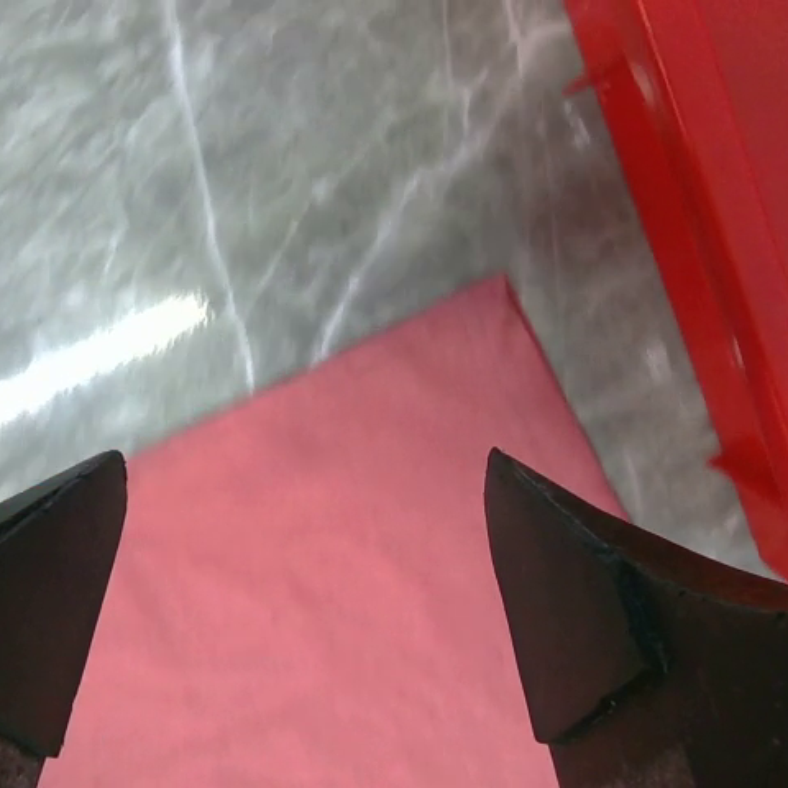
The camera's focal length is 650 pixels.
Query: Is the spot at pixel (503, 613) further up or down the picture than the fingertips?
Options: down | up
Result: down
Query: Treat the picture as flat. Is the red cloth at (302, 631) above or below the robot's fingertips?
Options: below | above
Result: below
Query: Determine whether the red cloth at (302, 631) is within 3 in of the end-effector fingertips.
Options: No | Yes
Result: No
